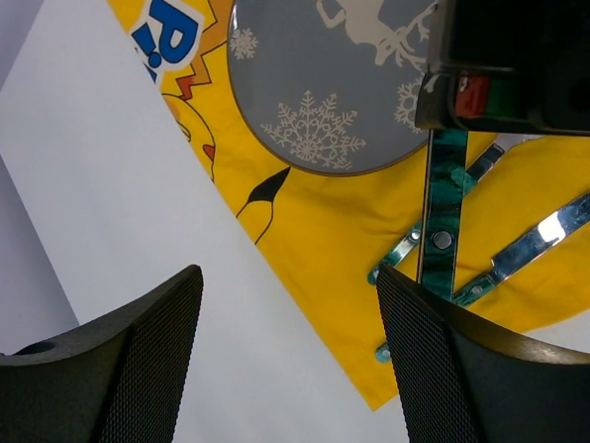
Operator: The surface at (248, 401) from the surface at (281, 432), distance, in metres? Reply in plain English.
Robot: Straight-line distance, the surface at (248, 401) to the surface at (281, 432): 0.047 m.
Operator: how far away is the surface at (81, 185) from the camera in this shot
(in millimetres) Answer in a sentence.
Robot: The surface at (81, 185) has a depth from the camera of 518 mm.
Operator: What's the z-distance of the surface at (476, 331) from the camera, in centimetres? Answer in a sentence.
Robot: The range from the camera to the surface at (476, 331) is 8.5 cm.
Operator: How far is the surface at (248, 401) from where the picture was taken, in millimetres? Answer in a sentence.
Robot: Seen from the camera, the surface at (248, 401) lies at a depth of 417 mm.
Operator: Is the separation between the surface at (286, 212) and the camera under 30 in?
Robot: Yes.
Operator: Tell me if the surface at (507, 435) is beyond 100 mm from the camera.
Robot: No.
